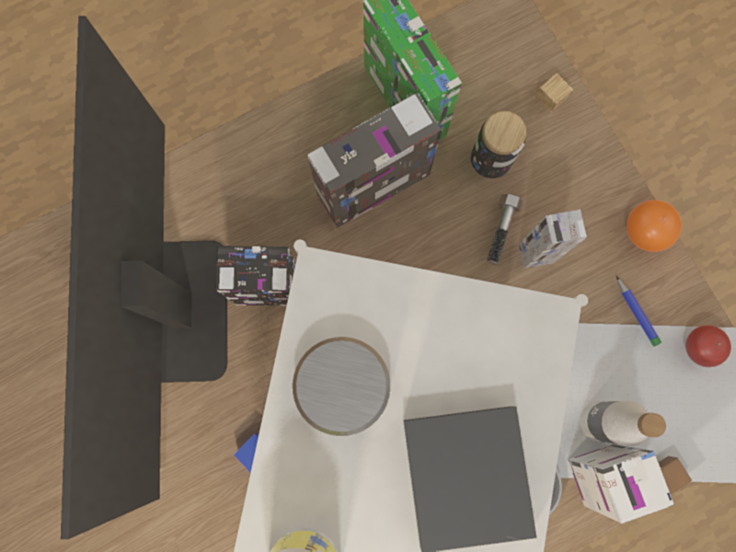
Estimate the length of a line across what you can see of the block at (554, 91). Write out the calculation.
Actual span: about 4.6 cm
Opposite edges: (542, 103), (564, 82)
Span in the image = sqrt((564 - 542)^2 + (103 - 82)^2) = 30 px
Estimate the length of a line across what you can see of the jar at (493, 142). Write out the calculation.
Actual span: about 6.3 cm
Opposite edges: (478, 135), (517, 154)
Span in the image = sqrt((517 - 478)^2 + (154 - 135)^2) = 43 px
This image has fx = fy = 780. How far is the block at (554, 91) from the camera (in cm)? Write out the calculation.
Depth = focal length * actual span / span in the image = 780 * 4.6 / 30 = 119.6 cm
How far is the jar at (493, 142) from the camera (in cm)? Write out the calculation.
Depth = focal length * actual span / span in the image = 780 * 6.3 / 43 = 114.3 cm
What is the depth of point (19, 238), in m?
1.24
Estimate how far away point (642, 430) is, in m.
0.97
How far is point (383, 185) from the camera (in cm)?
115.4
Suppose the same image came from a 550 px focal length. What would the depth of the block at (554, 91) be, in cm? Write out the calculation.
Depth = focal length * actual span / span in the image = 550 * 4.6 / 30 = 84.3 cm
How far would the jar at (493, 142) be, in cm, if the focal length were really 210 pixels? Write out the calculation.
Depth = focal length * actual span / span in the image = 210 * 6.3 / 43 = 30.8 cm
